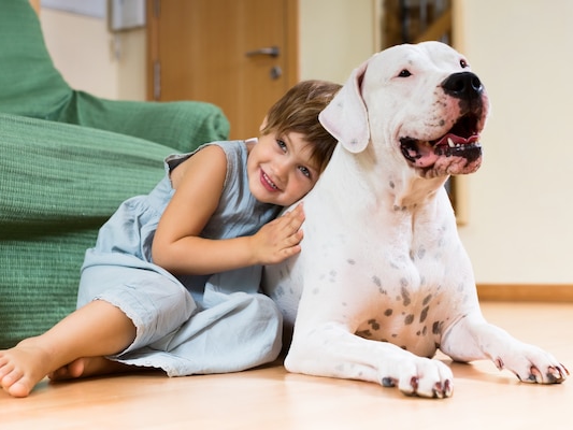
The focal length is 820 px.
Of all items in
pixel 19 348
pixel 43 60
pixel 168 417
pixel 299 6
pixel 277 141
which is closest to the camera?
pixel 168 417

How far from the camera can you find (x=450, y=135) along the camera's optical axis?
1.26m

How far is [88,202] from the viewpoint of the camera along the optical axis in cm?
190

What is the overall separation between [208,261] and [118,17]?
12.7ft

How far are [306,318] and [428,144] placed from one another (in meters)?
0.35

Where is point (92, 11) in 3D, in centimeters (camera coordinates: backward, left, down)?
(-492, 116, -123)

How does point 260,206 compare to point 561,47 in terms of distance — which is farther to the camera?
point 561,47

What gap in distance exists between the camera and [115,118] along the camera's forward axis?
2.51 m

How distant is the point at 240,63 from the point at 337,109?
3173mm

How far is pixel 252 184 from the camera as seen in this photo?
162 cm

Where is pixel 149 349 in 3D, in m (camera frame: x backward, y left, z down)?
(-1.48, 0.25, 0.24)

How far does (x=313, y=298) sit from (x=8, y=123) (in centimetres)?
89

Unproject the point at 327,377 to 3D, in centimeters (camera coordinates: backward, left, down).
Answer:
(-133, -7, 27)

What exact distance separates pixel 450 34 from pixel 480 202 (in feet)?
2.47

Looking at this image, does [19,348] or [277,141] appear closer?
[19,348]

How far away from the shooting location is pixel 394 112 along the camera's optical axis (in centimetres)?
132

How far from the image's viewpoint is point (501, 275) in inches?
136

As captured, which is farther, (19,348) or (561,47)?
(561,47)

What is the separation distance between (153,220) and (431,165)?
0.64 m

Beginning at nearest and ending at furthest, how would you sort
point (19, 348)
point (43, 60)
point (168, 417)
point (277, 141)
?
point (168, 417)
point (19, 348)
point (277, 141)
point (43, 60)

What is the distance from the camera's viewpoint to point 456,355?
145 cm

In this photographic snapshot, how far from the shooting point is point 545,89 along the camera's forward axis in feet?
11.0

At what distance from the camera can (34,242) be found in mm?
1838
